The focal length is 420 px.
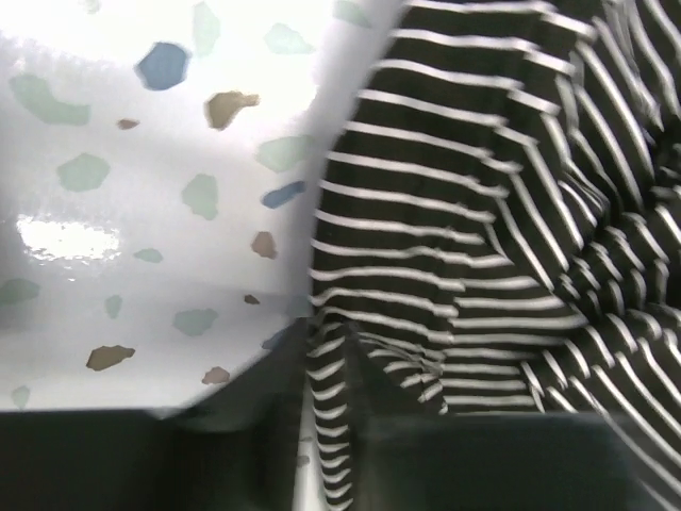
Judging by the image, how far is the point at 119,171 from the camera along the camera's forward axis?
128mm

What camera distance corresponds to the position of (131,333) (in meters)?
0.14

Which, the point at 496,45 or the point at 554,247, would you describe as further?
the point at 554,247

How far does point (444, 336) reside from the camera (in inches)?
6.10

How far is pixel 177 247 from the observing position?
141 millimetres

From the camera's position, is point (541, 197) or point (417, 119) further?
point (541, 197)

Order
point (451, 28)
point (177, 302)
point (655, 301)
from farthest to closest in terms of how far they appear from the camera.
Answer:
point (655, 301), point (177, 302), point (451, 28)

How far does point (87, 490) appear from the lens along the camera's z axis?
0.097 ft

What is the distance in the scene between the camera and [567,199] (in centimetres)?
16.0

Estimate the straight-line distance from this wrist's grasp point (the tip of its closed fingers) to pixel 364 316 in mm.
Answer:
15

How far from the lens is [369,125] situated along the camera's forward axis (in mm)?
130

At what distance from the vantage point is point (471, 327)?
16.4 centimetres

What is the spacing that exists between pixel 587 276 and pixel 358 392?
0.14 metres

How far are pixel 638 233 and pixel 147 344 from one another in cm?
19.8

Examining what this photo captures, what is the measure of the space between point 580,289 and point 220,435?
6.93 inches

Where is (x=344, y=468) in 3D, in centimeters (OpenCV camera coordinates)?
(-0.1, 9.3, 18.4)

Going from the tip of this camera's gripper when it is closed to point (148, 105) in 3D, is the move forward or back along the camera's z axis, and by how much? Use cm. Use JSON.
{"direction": "back", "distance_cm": 2.3}

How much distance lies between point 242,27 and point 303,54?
0.068 feet

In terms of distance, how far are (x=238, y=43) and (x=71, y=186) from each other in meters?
0.07

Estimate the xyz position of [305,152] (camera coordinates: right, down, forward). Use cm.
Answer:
(-1.5, -3.8, 14.7)

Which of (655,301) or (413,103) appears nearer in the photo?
(413,103)

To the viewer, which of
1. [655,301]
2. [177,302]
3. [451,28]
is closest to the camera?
[451,28]

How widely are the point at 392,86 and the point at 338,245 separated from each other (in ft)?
0.17

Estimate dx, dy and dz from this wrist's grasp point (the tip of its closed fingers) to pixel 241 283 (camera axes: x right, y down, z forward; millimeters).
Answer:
(-31, -15, 5)

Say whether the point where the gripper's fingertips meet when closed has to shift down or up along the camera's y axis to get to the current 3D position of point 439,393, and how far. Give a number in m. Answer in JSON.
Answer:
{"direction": "down", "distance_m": 0.032}

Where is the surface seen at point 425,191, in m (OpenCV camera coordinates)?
(0.026, -0.022, 0.137)

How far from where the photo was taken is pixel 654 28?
0.16m
